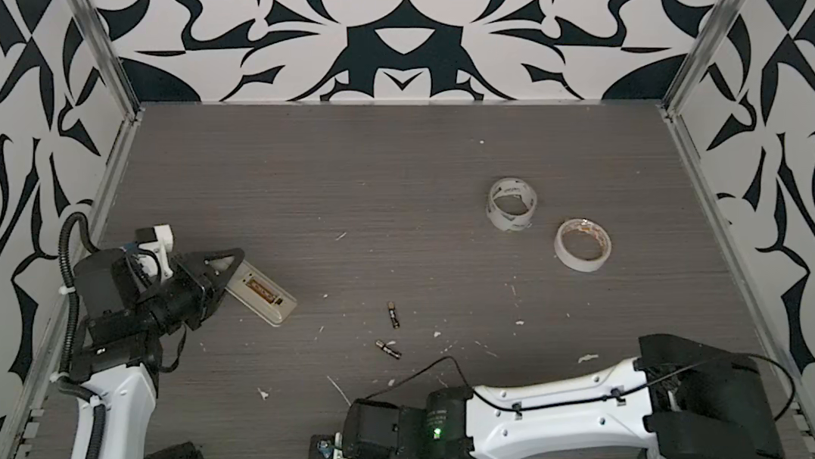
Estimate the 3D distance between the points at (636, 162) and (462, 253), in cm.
43.2
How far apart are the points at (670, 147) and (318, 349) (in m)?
0.837
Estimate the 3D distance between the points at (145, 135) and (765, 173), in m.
1.185
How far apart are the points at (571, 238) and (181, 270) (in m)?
0.661
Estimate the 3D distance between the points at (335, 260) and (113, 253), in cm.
42.4
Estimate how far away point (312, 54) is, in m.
1.173
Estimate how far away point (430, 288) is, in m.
0.965
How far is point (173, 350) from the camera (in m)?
0.714
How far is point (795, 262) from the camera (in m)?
0.926
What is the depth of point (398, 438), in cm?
60.0
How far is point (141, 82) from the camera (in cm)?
122.6
